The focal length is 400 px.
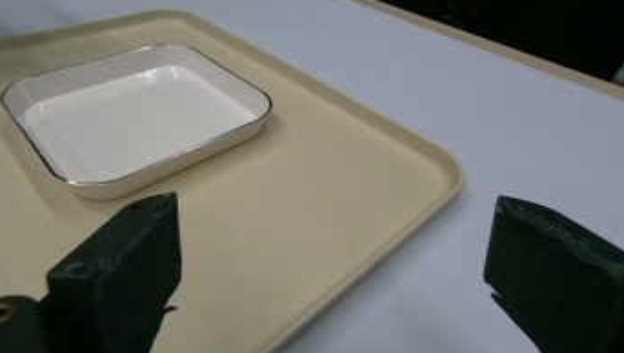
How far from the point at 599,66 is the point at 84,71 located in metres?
1.747

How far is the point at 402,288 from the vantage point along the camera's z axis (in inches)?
8.06

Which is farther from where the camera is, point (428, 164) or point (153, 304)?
point (428, 164)

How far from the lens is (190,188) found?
242 millimetres

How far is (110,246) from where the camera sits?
7.1cm

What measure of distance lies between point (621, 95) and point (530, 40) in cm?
139.7

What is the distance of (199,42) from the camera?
39.9cm

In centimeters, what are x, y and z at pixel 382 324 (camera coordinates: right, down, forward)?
(3.4, 7.1, 18.9)

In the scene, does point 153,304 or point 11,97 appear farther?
point 11,97

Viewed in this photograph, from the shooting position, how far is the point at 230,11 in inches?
19.10

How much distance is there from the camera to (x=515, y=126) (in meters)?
0.337

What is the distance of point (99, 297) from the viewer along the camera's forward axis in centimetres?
6.2

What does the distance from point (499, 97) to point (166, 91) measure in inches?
11.70

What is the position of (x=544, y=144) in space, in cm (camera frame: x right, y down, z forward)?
(18.4, -2.5, 32.0)

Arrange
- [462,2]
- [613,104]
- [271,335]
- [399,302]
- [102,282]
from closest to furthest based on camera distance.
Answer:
[102,282]
[271,335]
[399,302]
[613,104]
[462,2]

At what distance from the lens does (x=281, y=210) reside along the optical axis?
23.4cm

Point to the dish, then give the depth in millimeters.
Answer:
(128,117), 292 millimeters

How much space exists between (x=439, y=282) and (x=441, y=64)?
10.89 inches
